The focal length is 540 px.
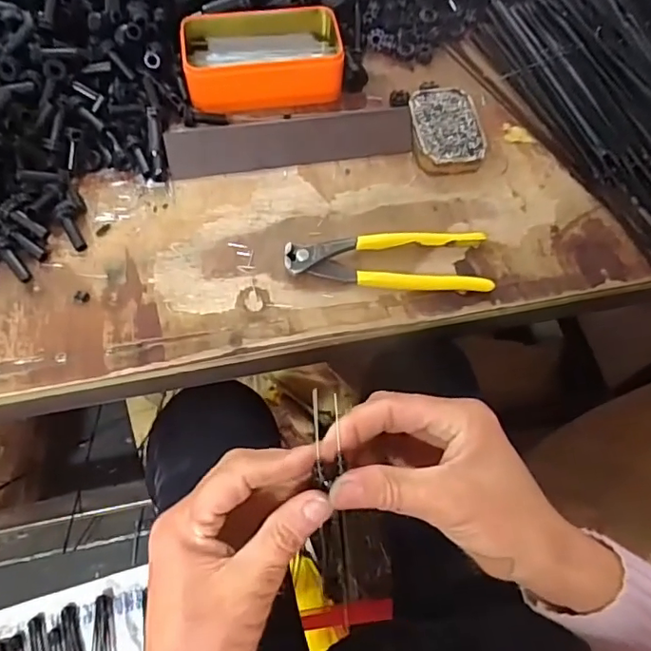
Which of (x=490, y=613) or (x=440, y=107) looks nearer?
(x=490, y=613)

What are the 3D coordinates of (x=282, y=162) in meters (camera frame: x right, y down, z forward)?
(-0.038, -0.146, 0.479)

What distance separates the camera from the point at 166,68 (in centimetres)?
50.2

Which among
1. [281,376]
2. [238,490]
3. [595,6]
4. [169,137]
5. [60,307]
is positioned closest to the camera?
[238,490]

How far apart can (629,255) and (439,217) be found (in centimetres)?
16.2

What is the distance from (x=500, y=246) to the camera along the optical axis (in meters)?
0.454

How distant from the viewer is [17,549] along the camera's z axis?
100.8cm

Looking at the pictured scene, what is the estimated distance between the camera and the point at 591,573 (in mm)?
262

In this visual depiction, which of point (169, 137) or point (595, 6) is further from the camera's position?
point (595, 6)

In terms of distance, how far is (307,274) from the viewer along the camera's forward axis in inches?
17.19

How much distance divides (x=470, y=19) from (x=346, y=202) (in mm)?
261

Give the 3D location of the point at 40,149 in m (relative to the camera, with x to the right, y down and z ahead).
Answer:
(-0.237, -0.146, 0.448)

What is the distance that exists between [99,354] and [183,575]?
204 millimetres

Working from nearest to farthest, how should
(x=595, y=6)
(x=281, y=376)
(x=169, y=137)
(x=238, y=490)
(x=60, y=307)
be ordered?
(x=238, y=490)
(x=60, y=307)
(x=169, y=137)
(x=595, y=6)
(x=281, y=376)

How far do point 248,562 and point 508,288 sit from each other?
29.6 centimetres

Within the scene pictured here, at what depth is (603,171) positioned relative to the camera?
0.474m

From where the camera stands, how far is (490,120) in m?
0.505

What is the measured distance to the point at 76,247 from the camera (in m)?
0.432

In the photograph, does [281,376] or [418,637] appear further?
[281,376]

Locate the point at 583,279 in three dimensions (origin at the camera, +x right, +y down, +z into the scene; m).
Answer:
(0.213, -0.038, 0.439)

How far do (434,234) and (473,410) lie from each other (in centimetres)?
20.7

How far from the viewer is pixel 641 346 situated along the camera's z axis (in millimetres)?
868

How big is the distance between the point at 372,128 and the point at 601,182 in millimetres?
208
